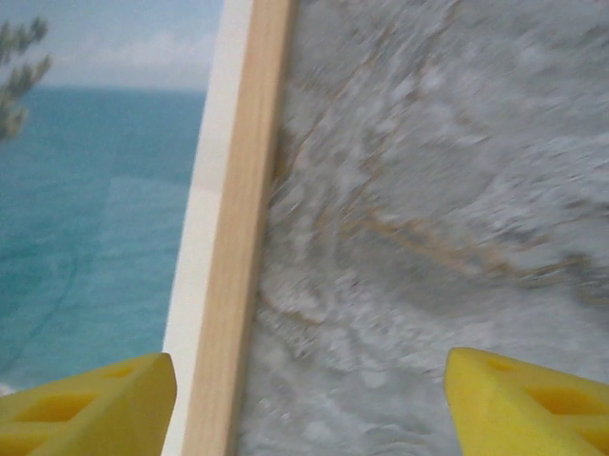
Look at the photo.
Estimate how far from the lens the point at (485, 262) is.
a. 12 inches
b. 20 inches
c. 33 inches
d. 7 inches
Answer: d
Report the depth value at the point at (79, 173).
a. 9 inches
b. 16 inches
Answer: a
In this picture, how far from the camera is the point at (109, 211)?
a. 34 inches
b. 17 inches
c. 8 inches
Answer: c
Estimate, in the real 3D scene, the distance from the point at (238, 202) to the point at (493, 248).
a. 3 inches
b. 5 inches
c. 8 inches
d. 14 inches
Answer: b
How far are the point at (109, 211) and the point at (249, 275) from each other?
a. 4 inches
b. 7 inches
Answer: a
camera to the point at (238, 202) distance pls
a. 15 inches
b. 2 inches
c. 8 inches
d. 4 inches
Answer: c
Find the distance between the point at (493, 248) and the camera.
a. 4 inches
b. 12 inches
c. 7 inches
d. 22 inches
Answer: c
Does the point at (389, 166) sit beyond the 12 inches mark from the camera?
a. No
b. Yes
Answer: a
